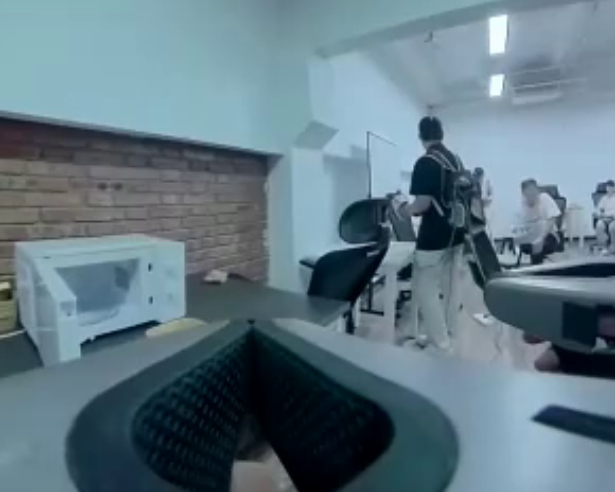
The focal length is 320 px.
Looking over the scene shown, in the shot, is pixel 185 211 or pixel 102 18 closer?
pixel 102 18

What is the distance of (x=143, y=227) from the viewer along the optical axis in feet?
4.163

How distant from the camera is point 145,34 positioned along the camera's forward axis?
0.977 metres

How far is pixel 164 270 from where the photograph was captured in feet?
2.958

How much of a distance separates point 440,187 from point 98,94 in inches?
76.87

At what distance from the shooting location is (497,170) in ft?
16.863

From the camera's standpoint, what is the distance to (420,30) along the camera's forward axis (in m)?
1.619

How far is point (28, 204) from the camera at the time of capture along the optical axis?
2.739ft

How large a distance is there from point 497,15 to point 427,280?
5.504 ft

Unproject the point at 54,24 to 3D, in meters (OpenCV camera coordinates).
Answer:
(-0.817, -0.695, 0.667)

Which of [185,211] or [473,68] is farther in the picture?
[473,68]

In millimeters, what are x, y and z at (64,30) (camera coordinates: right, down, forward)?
(-796, -688, 705)

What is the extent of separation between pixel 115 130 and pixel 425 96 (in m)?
5.414

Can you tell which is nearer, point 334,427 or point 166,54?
point 334,427

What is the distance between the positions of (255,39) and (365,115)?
1.819 metres

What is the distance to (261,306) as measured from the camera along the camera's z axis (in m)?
1.174

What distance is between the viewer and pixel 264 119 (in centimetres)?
172.0

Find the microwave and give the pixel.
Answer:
(98, 285)
